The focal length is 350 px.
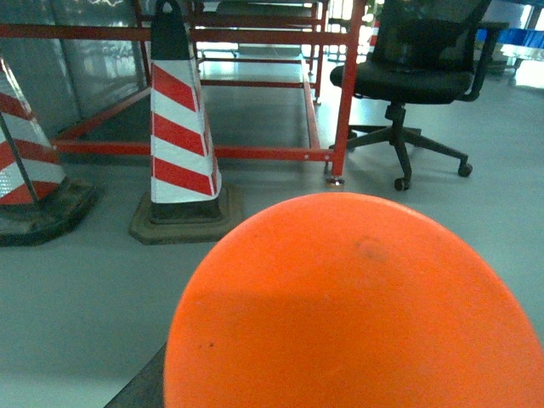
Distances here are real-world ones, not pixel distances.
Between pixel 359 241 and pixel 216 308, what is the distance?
3.5 centimetres

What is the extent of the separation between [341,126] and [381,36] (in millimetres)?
634

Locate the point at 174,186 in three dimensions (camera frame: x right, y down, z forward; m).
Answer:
(-0.321, -0.079, 1.067)

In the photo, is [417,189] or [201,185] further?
[417,189]

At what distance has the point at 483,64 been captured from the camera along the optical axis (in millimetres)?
1276

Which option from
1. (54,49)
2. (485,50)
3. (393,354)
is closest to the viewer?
(393,354)

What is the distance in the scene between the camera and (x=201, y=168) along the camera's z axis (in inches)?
41.69

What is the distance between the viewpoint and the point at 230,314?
0.072 metres

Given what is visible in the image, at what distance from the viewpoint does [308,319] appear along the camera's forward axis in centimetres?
6.9

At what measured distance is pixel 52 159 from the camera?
44.85 inches

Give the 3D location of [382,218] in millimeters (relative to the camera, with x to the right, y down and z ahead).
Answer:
(25, 2, 84)

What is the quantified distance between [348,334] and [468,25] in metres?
1.686

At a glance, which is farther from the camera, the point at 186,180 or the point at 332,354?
the point at 186,180

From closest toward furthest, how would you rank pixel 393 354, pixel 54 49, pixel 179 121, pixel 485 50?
1. pixel 393 354
2. pixel 179 121
3. pixel 485 50
4. pixel 54 49

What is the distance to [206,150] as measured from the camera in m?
1.056

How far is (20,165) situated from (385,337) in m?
1.237

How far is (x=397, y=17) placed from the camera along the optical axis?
1.519 metres

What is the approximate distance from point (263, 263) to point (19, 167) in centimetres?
121.1

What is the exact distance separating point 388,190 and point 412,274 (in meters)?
1.404

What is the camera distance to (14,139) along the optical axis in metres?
0.992

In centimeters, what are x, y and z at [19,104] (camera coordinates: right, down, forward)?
(-77.0, -32.0, 102.1)

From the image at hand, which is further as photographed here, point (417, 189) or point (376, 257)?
point (417, 189)

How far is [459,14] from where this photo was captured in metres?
1.374
